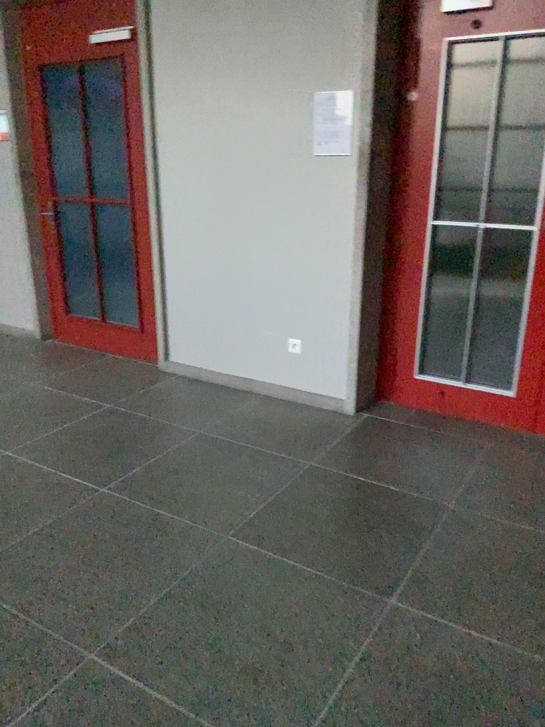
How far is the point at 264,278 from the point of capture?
140 inches

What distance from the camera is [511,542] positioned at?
2.30m

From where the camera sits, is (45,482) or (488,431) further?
(488,431)

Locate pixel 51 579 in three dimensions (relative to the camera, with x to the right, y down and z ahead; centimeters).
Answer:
(-77, 78, 209)

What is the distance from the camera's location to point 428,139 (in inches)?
122

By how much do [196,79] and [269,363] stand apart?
66.9 inches

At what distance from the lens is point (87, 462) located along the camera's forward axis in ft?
9.47

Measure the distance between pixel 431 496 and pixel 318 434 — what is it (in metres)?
0.77

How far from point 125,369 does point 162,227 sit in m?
1.00

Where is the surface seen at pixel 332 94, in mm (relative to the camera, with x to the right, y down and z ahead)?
(308, -1325, 3049)

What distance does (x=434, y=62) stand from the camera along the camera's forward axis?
298 cm

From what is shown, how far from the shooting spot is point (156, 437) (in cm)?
315

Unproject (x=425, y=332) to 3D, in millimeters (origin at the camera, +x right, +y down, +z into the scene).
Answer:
(874, -131, 3406)

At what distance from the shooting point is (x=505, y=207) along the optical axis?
302cm

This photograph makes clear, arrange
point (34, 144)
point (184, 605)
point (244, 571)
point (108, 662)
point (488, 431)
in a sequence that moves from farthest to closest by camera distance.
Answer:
point (34, 144), point (488, 431), point (244, 571), point (184, 605), point (108, 662)

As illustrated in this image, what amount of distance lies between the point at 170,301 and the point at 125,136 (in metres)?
1.09

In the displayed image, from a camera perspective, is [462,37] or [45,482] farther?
[462,37]

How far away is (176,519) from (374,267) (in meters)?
1.81

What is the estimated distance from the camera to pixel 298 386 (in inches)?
143

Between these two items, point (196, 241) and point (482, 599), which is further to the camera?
point (196, 241)

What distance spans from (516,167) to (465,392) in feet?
3.94

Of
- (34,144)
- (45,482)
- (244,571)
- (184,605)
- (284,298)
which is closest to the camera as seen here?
(184,605)

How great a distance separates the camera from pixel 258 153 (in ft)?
11.0
